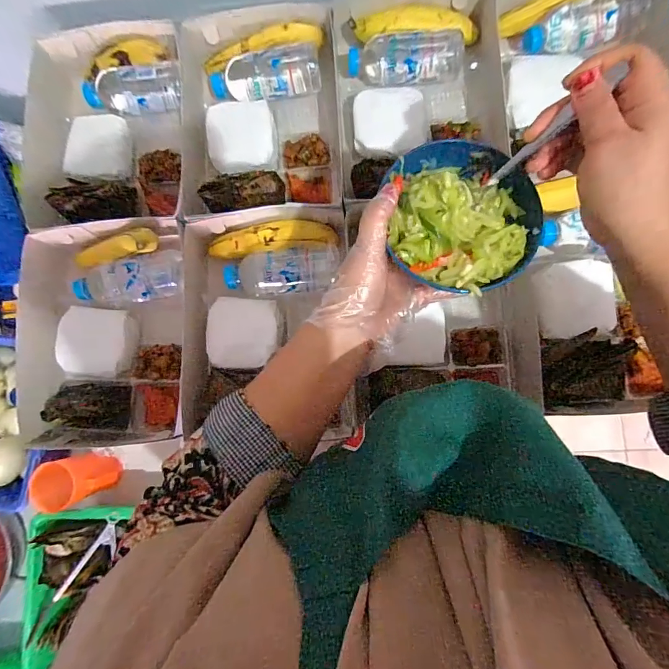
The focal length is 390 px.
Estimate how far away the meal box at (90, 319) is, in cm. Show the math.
Edges: (103, 220), (102, 446)
Real size ~ 29.9 cm
Size in the image = sqrt((103 - 102)**2 + (446 - 220)**2) = 226 px
Distance from the camera = focal length * real size / size in the image = 390 * 29.9 / 226 = 51.6 cm
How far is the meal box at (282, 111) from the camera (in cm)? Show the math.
Edges: (203, 16), (203, 214)
Real size ~ 27.1 cm
Size in the image = 214 - 16 = 198 px
Distance from the camera = focal length * real size / size in the image = 390 * 27.1 / 198 = 53.4 cm
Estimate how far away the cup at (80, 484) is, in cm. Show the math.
Edges: (27, 493), (123, 469)
Real size ~ 18.1 cm
Size in the image = sqrt((123 - 27)**2 + (493 - 469)**2) = 99 px
Distance from the camera = focal length * real size / size in the image = 390 * 18.1 / 99 = 71.3 cm
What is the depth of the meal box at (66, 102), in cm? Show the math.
Edges: (167, 22), (30, 229)
Real size ~ 35.5 cm
Size in the image = sqrt((167 - 30)**2 + (229 - 22)**2) = 248 px
Distance from the camera = focal length * real size / size in the image = 390 * 35.5 / 248 = 55.8 cm
